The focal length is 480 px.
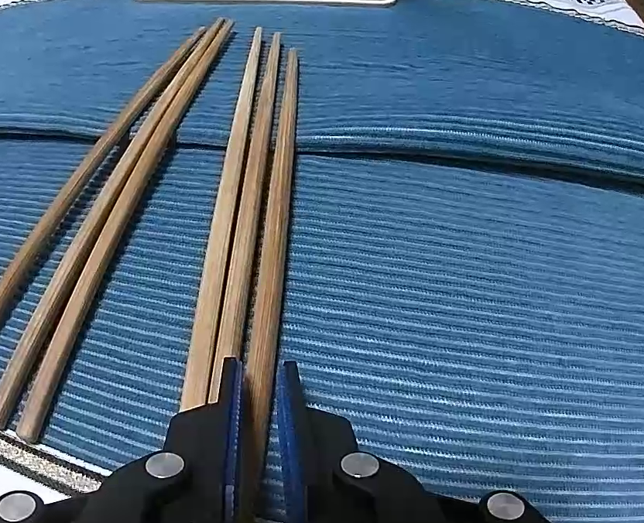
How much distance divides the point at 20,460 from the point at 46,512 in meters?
0.08

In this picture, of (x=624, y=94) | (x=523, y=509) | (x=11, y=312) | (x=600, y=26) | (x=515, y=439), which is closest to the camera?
(x=523, y=509)

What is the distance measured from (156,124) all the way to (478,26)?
7.99 inches

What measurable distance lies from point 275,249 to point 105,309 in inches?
2.42

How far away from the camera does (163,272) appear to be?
15.8 cm

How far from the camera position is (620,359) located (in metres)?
0.14

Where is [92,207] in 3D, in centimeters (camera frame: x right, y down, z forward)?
(-8.7, -2.1, 16.6)

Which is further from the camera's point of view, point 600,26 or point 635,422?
point 600,26

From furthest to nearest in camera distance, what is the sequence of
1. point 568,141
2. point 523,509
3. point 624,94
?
point 624,94, point 568,141, point 523,509

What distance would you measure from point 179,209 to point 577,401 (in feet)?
0.51

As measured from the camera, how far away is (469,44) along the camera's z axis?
0.798ft

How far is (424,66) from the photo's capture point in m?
0.23

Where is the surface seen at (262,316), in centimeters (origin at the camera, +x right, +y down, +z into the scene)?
(-1.8, 1.6, 14.2)

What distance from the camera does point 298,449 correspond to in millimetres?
85

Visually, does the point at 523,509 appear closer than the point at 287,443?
Yes

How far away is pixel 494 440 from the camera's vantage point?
4.86 inches

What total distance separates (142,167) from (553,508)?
18.6cm

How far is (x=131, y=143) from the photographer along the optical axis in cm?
18.5

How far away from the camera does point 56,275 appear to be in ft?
0.48

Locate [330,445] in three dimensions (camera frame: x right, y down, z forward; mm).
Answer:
(2, 36, 88)

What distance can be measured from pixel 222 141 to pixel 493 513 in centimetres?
17.1

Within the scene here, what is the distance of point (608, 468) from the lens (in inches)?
4.55

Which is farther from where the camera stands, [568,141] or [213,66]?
[213,66]
